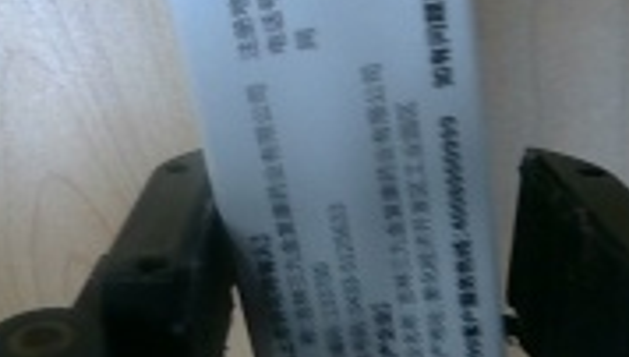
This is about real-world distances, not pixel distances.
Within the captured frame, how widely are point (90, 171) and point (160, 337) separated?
0.11 m

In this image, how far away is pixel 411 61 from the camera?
7.6cm

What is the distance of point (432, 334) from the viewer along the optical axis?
0.285 feet

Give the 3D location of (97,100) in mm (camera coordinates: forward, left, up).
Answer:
(170, 48, 17)

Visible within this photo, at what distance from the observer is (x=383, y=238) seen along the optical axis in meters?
0.08

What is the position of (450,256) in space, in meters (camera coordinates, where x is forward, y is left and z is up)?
(0.084, -0.015, -0.008)

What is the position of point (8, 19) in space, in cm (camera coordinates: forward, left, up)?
(16.2, 6.5, 3.4)

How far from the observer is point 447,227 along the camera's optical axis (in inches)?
3.25

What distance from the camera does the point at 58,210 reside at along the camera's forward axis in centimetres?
18.0

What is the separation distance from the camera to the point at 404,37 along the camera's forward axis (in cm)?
7.5

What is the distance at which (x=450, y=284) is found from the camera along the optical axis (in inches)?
3.34

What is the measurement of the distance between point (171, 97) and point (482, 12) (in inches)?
2.78

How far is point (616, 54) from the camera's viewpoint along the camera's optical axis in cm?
17.2

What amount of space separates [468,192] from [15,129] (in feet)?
0.41

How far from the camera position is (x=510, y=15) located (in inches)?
6.59
